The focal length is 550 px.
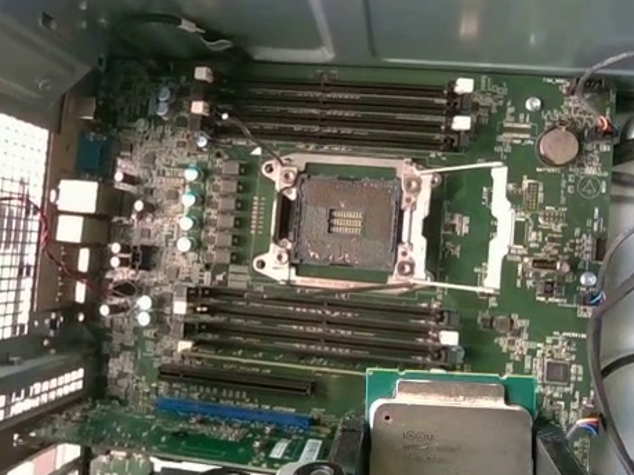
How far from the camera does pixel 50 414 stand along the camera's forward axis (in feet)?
0.940

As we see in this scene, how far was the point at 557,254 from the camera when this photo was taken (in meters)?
0.296

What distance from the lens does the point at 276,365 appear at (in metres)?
0.316

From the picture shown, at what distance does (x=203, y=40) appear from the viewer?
0.304 metres

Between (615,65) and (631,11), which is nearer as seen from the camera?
(631,11)

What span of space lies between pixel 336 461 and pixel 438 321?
179 millimetres

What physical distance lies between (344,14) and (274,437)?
214 millimetres

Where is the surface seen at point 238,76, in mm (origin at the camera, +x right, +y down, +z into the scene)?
(-46, -95, 324)

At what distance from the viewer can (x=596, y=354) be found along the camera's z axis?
0.929 ft

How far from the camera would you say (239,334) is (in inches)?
12.46

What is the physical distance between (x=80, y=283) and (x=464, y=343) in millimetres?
222

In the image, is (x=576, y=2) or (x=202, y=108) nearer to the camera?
(x=576, y=2)

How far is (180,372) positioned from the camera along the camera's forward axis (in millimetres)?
316

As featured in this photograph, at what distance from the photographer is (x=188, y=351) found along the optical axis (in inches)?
12.58

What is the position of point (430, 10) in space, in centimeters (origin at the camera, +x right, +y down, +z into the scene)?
(5.1, -10.2, 24.2)

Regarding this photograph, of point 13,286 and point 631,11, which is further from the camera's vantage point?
point 13,286

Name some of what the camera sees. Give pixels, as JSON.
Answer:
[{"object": "green motherboard", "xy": [504, 234]}]
